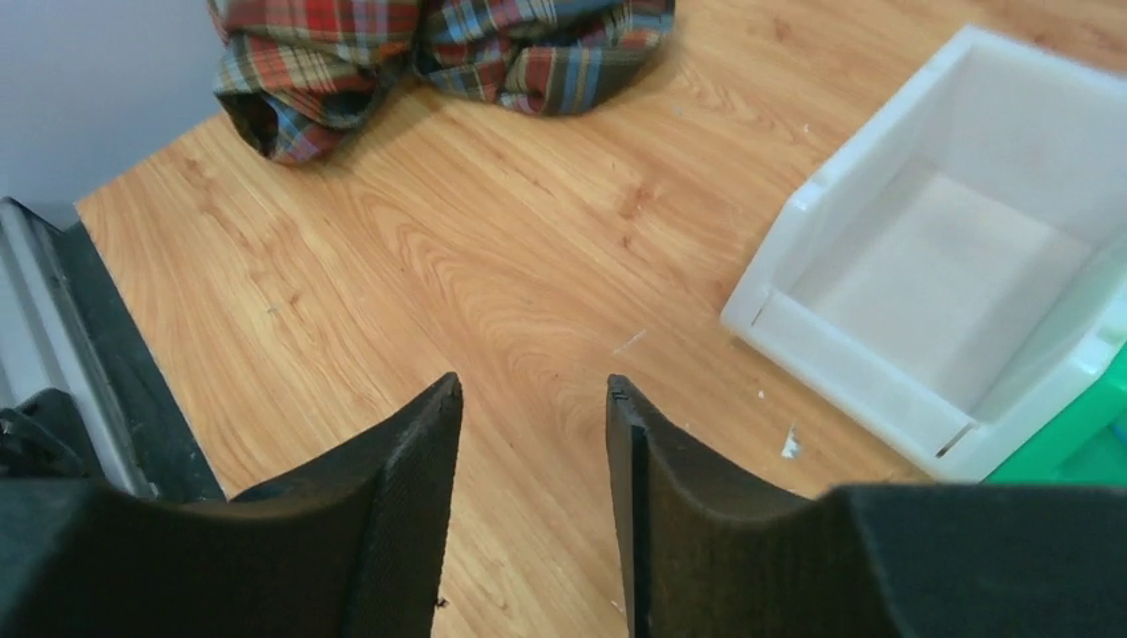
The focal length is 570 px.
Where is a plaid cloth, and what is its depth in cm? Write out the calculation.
Pixel: (537, 56)
Endpoints: (217, 81), (629, 81)
Size in pixels = 629 - 217 = 412 px
Actual size ≈ 26.1 cm
Depth = focal length × actual size / size in pixels = 570 × 26.1 / 412 = 36.1 cm
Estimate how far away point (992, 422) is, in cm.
21.2
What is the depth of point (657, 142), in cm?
37.2
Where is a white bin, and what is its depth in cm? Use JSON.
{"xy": [929, 295], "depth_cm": 29.1}
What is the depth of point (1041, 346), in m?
0.236
